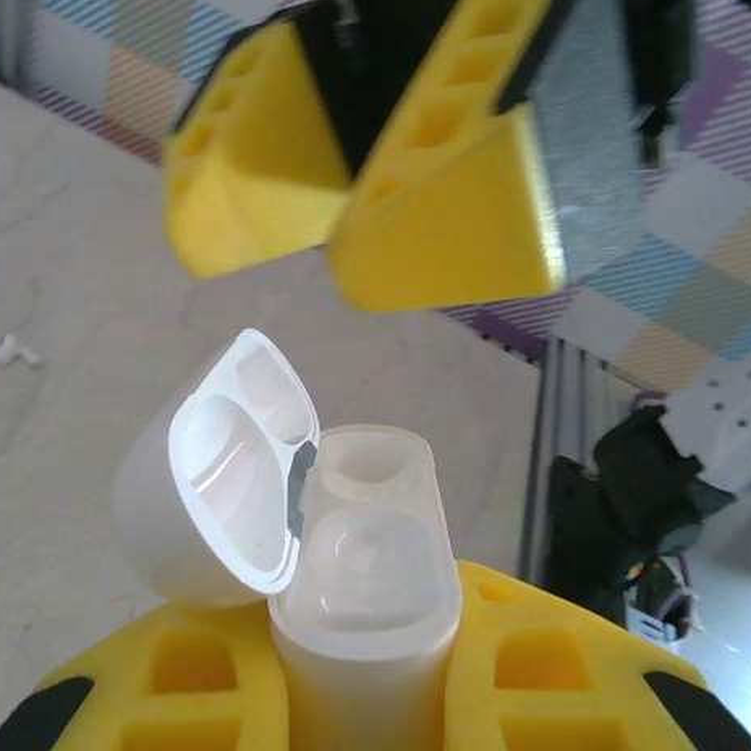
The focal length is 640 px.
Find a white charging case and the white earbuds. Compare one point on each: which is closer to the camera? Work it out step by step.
White charging case: pixel (366, 614), depth ≈ 6.5 cm
White earbuds: pixel (10, 350), depth ≈ 46.6 cm
Depths: 6.5 < 46.6
Closer to the camera: white charging case
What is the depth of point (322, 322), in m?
0.628
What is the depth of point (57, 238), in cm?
57.2
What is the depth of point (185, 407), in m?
0.069
